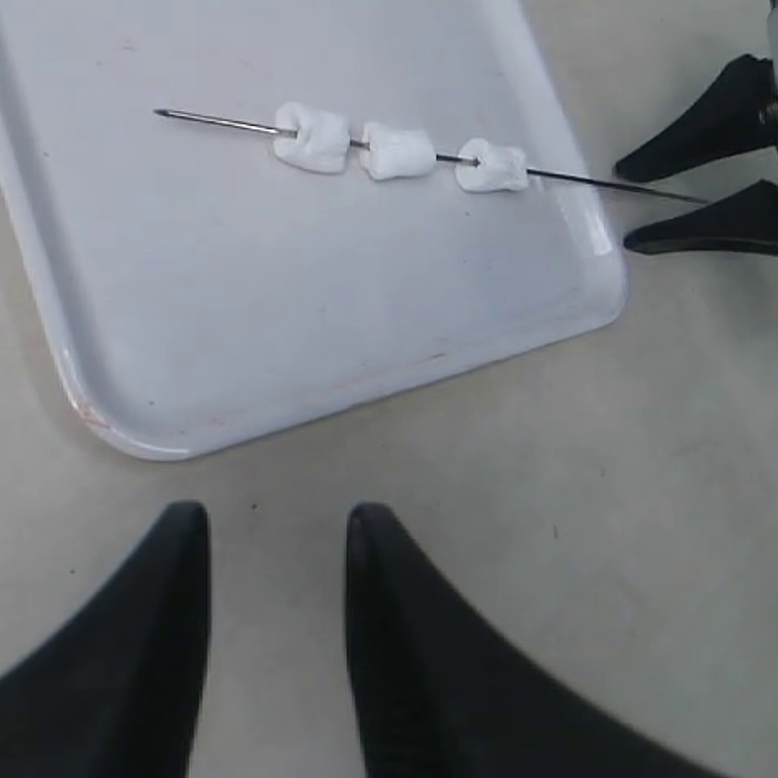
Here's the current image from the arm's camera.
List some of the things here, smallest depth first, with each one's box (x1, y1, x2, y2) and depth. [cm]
- white marshmallow: [274, 103, 350, 174]; 30.4 cm
- white marshmallow: [360, 123, 436, 181]; 31.9 cm
- white marshmallow: [456, 138, 529, 192]; 34.8 cm

